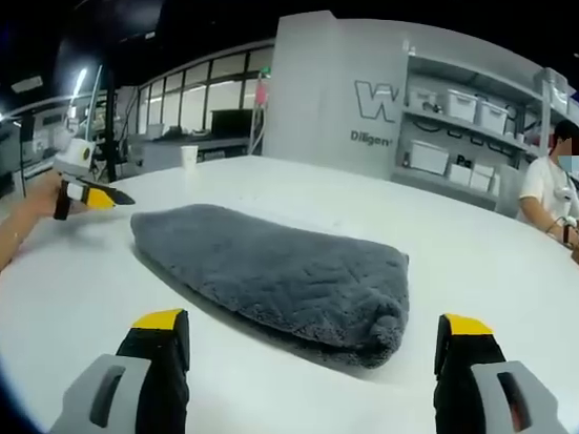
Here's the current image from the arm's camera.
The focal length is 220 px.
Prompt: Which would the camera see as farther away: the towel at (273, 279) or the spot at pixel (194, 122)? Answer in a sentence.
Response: Seen from the camera, of the towel at (273, 279) and the spot at pixel (194, 122) the further one is the spot at pixel (194, 122).

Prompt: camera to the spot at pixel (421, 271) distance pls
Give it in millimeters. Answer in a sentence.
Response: The estimated depth of the spot at pixel (421, 271) from the camera is 281 mm.

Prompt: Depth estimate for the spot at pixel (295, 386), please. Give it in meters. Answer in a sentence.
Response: In camera coordinates, the spot at pixel (295, 386) has a depth of 0.132 m.

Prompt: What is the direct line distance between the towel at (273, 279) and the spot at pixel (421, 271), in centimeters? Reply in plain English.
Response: Straight-line distance, the towel at (273, 279) to the spot at pixel (421, 271): 22.6 cm.

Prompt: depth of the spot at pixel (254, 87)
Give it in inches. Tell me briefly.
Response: The depth of the spot at pixel (254, 87) is 131.2 in.

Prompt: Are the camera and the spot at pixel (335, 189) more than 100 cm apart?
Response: no

